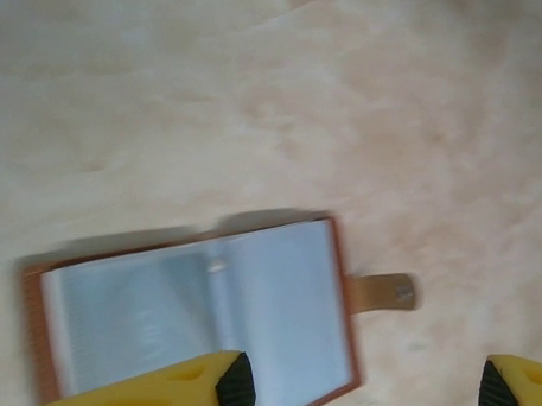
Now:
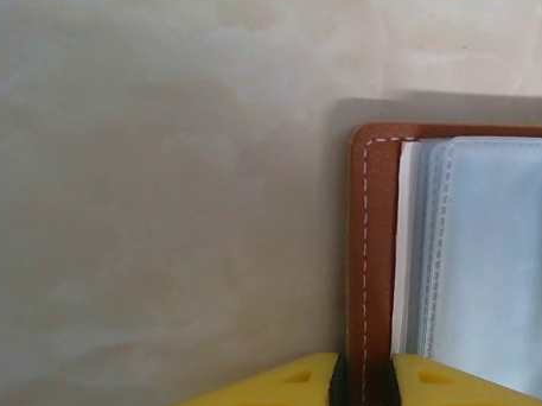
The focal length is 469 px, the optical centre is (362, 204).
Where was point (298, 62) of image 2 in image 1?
out of view
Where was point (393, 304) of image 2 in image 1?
[46, 350]
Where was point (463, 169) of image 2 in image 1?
[70, 277]
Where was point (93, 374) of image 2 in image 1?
out of view
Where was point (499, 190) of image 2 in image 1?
[95, 282]
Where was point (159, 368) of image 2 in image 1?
out of view
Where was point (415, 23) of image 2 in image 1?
[39, 213]
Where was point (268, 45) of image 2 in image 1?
out of view
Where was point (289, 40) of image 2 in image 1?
out of view
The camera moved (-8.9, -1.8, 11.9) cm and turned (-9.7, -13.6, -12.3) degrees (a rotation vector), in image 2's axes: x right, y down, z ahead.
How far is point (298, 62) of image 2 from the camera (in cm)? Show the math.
Same point in image 1: out of view, so can't triangulate
Depth ≈ 8.1 cm
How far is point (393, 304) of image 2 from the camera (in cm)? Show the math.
Same point in image 1: (46, 350)
Lens distortion: small
Corrected for the turn = (46, 350) rotated by (9.7, 13.6, 12.3) degrees = (181, 206)
Parallax in x = 181 - 393 = -212 px
Pixels from centre = 181 - 362 = -181 px
Depth = (focal length · move right - pixels from centre · move ahead) / parallax = (469 · (-8.9) - (-181) · 11.9) / (-212) = (-4174.1 - (-2153.9)) / (-212) = -2020.2 / (-212) = 9.5 cm
